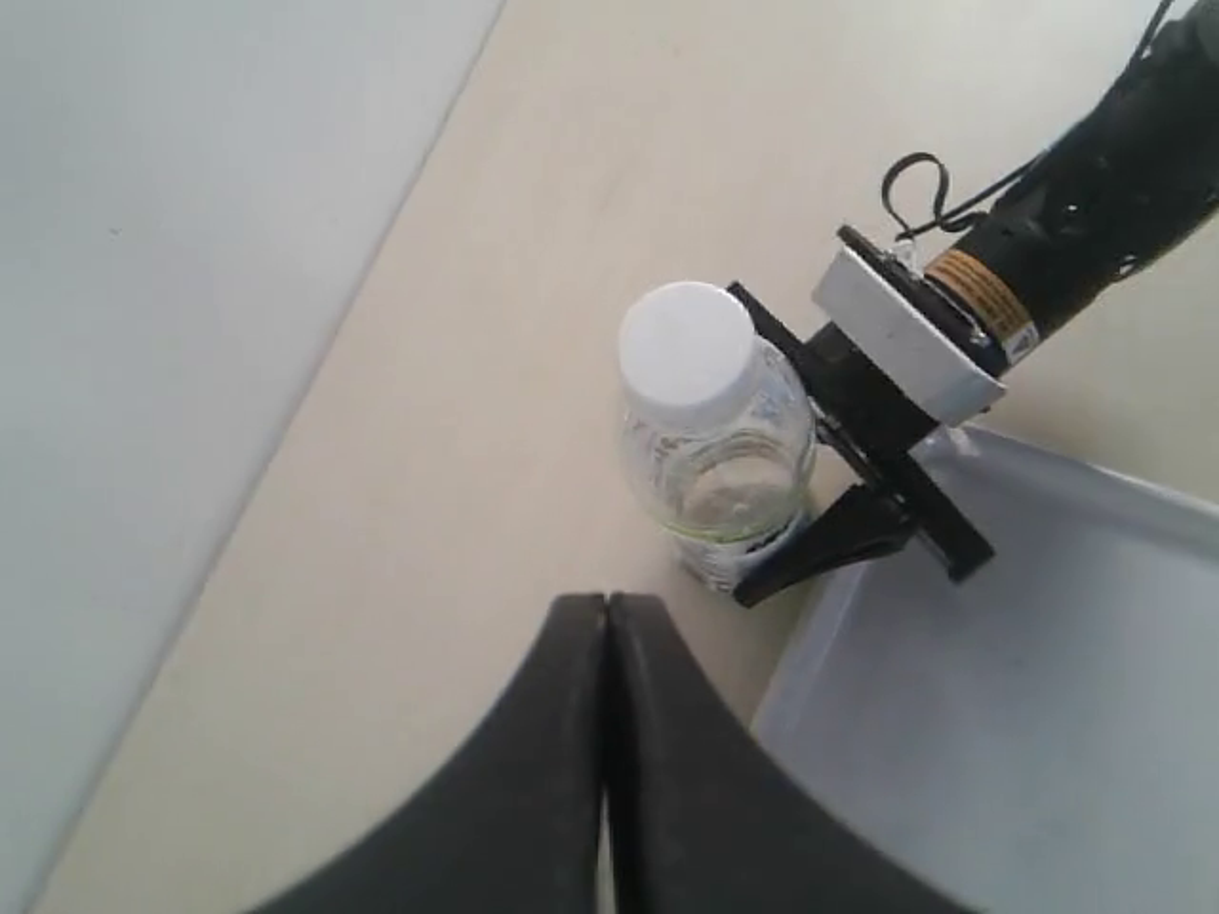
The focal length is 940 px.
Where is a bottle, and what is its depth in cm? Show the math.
Pixel: (732, 478)
Edge pixels: (633, 483), (791, 366)
Apparent size = √((791 - 633)² + (483 - 366)²) = 197 px
Physical size ≈ 6.5 cm
Depth = focal length × physical size / apparent size = 940 × 6.5 / 197 = 31.0 cm
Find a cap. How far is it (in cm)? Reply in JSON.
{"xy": [686, 357], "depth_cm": 24.6}
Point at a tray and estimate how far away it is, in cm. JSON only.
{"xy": [1029, 724], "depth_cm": 39.9}
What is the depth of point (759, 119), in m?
0.571
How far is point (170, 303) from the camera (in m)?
0.456
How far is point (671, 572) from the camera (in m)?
0.464
